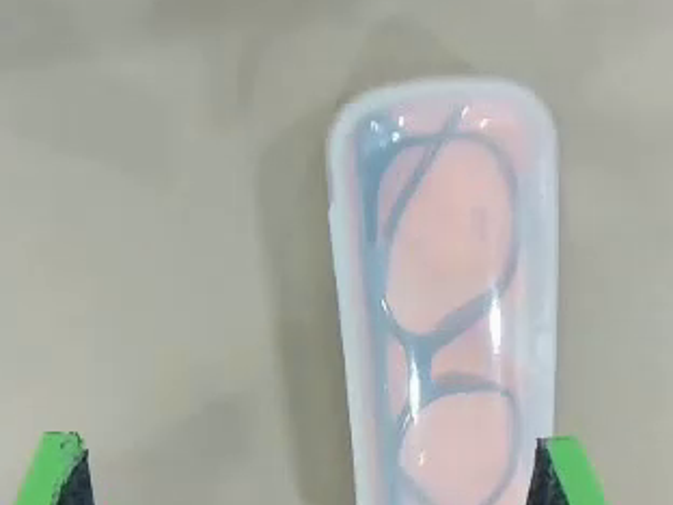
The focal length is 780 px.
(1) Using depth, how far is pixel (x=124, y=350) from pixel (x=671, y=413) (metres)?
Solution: ~0.194 m
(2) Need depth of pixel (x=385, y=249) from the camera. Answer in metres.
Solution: ~0.227 m
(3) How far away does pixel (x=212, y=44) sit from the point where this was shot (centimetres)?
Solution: ~20.2 cm
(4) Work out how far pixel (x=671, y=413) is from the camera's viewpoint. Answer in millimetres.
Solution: ~265 mm
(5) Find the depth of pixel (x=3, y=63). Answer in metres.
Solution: ~0.194 m
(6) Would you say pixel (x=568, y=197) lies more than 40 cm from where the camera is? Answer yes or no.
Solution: No
